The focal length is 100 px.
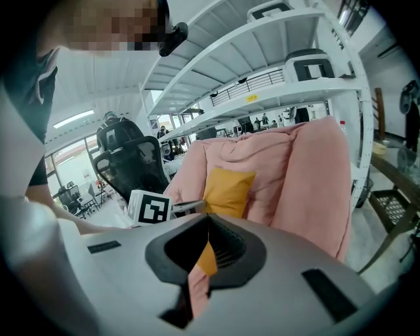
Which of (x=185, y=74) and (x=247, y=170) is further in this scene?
(x=185, y=74)

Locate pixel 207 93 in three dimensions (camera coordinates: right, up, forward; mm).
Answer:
(-44, 949, 1126)

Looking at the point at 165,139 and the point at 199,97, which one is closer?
the point at 165,139

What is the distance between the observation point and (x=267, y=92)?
1.212 ft

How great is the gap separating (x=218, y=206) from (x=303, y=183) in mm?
221

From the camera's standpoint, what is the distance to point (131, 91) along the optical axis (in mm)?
1889

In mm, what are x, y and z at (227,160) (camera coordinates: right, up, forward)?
(63, 20, 382)

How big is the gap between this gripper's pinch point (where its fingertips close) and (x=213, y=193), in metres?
0.187

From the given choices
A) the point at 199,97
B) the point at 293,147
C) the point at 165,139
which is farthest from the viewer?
the point at 199,97

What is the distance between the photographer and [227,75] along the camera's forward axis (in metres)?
0.795

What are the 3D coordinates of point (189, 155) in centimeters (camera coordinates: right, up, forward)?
(-12.5, 5.8, 54.4)

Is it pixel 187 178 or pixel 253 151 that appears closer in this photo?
pixel 253 151

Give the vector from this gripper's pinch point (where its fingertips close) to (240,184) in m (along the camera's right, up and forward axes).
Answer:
(0.089, 0.002, 0.161)

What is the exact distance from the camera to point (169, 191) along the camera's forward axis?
49.2 centimetres

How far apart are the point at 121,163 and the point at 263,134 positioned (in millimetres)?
803

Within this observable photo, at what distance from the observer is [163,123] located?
15.138 ft

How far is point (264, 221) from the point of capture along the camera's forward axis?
0.837 feet

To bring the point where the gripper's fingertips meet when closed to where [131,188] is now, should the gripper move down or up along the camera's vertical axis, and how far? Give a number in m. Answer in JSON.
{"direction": "down", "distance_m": 0.120}

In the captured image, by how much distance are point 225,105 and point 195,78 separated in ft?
1.804

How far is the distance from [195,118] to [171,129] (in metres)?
5.035

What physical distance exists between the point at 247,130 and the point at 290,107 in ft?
5.370

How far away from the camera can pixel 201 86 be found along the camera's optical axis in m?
0.925

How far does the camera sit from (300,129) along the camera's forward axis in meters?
0.209

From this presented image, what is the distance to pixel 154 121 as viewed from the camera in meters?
4.009

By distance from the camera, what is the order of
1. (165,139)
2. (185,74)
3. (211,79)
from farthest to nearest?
(165,139) → (211,79) → (185,74)

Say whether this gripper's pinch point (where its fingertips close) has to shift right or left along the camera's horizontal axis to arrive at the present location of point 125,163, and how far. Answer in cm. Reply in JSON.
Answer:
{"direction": "left", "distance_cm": 56.8}

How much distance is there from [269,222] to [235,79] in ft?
4.182
